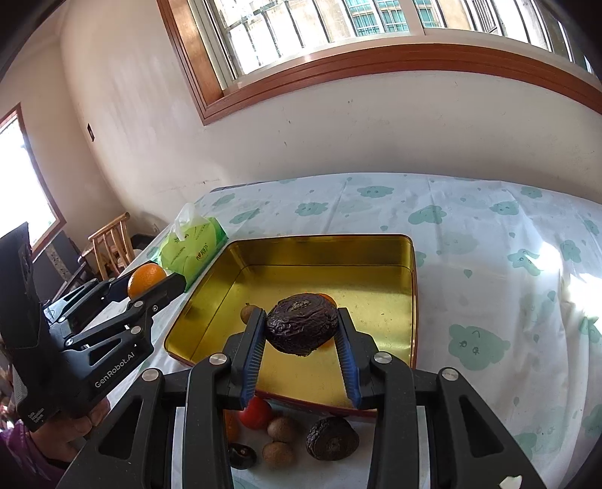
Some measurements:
<question>what is distance of the point at <492, 323> to the camera
Report lengths in inches. Digits only.</question>
<answer>6.4</answer>
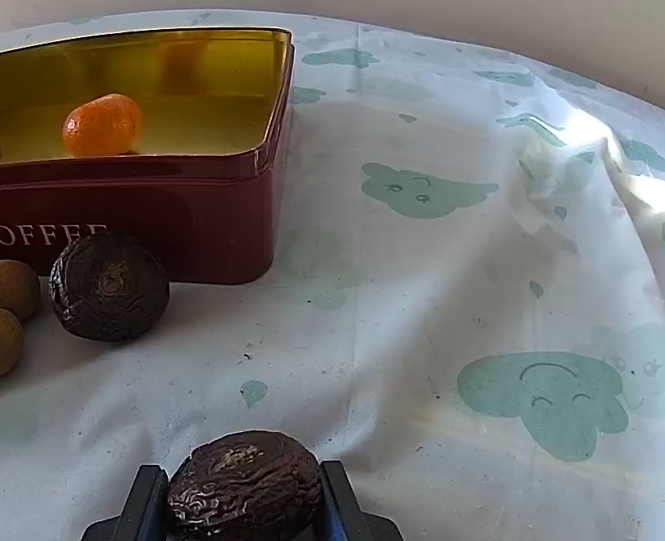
<question>what is distance of the point at <570, 131> to the camera
Report lengths in inches. Digits only.</question>
<answer>12.3</answer>
